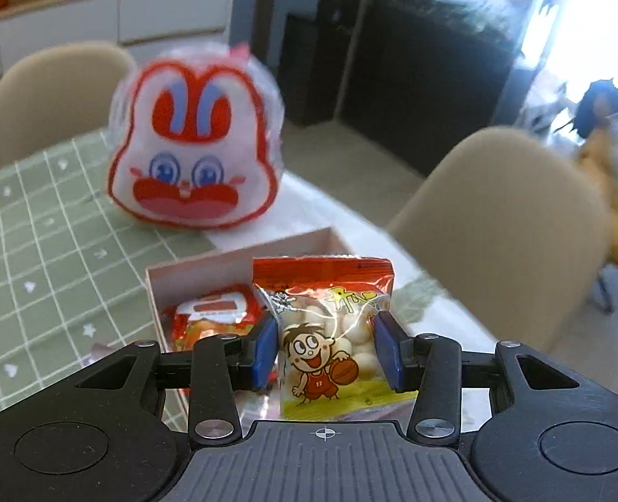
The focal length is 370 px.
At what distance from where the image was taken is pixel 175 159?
0.376 meters

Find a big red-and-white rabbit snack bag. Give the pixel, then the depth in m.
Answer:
(196, 150), 0.376 m

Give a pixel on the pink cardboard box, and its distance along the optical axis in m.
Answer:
(203, 267), 0.347 m

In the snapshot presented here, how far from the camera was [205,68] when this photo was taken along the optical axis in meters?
0.335

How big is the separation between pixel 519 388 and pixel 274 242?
1.043 feet

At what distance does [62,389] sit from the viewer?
0.067 m

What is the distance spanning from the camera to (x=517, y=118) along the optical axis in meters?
1.898

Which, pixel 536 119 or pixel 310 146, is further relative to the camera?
pixel 536 119

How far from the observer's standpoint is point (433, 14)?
1677mm

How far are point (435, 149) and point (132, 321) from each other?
203.1 cm

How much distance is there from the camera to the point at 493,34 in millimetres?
1547

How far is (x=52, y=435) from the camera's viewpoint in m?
0.053

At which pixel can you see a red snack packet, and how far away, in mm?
(216,317), 333 mm

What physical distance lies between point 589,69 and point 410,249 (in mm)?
4020

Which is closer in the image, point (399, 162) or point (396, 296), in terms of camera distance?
point (396, 296)

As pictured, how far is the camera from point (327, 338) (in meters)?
0.134

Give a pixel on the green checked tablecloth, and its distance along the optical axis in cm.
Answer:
(38, 250), 38.2 cm

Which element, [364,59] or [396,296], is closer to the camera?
[396,296]

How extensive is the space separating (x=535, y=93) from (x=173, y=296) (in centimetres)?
369.9

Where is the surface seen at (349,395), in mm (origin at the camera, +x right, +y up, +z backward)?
(15, -54, -132)

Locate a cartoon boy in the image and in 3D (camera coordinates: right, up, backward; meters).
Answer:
[309, 358], at (0.000, -0.039, -0.132)

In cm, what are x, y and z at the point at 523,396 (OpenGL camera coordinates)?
(4.5, -3.2, -6.5)
